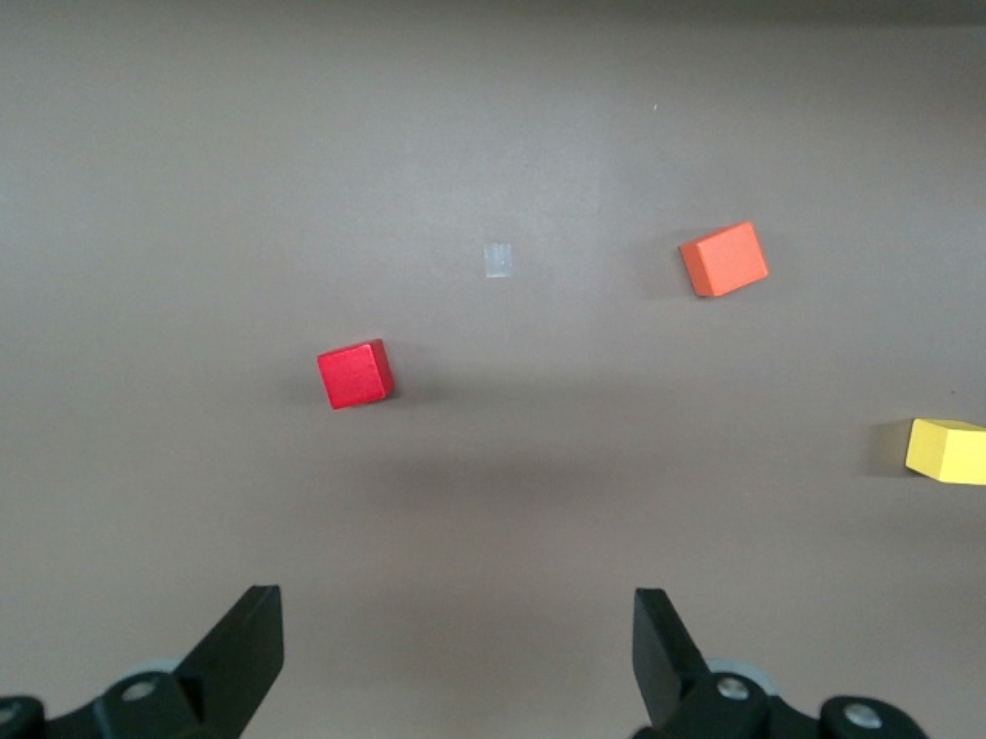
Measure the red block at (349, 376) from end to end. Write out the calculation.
Physical size: about 5.7 cm
Opposite edges: (324, 383), (388, 366)
Size in pixels = sqrt((388 - 324)^2 + (383 - 366)^2) = 66 px
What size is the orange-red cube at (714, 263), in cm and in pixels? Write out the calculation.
Physical size: about 6.2 cm
Opposite edges: (688, 274), (760, 247)
Size in pixels = sqrt((760 - 688)^2 + (274 - 247)^2) = 77 px
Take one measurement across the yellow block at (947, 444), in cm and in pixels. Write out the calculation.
Physical size: about 5.5 cm
Opposite edges: (945, 481), (949, 421)
Size in pixels = sqrt((949 - 945)^2 + (481 - 421)^2) = 60 px
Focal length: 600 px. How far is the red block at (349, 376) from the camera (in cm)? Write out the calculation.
Depth = focal length * physical size / size in pixels = 600 * 5.7 / 66 = 51.8 cm
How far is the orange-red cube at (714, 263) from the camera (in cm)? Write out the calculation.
Depth = focal length * physical size / size in pixels = 600 * 6.2 / 77 = 48.3 cm
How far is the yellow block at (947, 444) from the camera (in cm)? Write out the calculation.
Depth = focal length * physical size / size in pixels = 600 * 5.5 / 60 = 55.0 cm
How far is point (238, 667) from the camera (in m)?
0.12
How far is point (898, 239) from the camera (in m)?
0.55
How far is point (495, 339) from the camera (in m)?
0.56
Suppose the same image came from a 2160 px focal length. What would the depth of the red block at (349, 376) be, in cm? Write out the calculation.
Depth = focal length * physical size / size in pixels = 2160 * 5.7 / 66 = 186.5 cm
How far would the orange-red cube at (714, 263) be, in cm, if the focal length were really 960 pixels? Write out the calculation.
Depth = focal length * physical size / size in pixels = 960 * 6.2 / 77 = 77.3 cm
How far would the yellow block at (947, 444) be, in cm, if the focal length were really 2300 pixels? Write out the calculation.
Depth = focal length * physical size / size in pixels = 2300 * 5.5 / 60 = 210.8 cm
